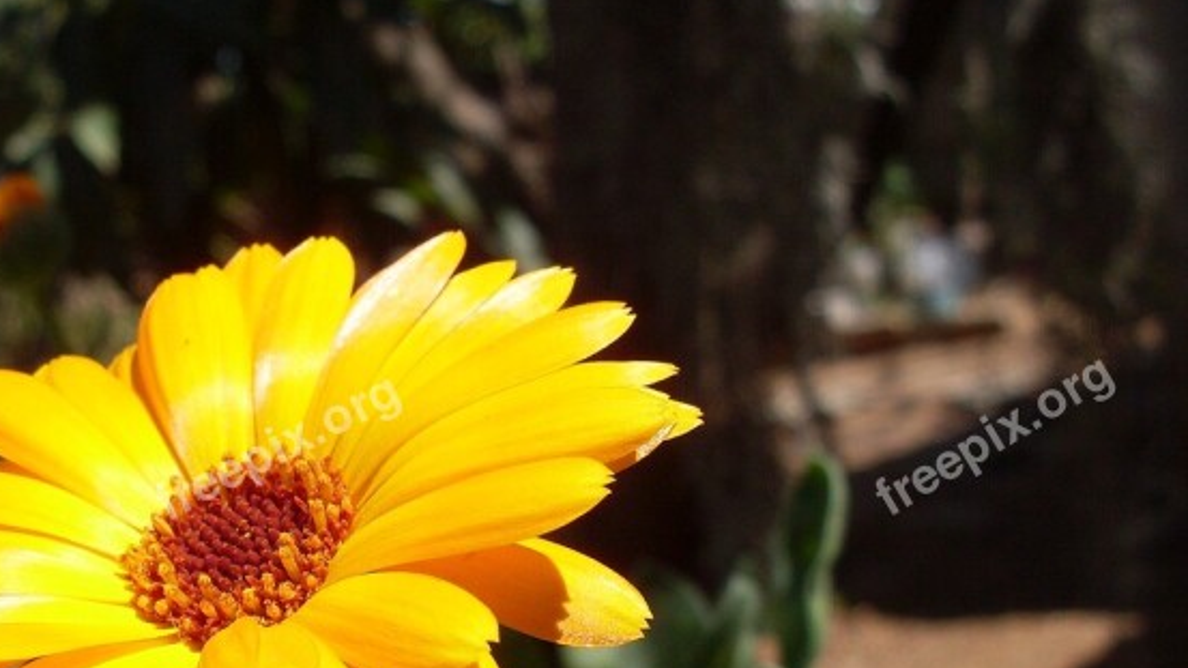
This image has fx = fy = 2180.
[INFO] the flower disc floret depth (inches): 6.3
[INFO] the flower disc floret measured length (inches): 0.7
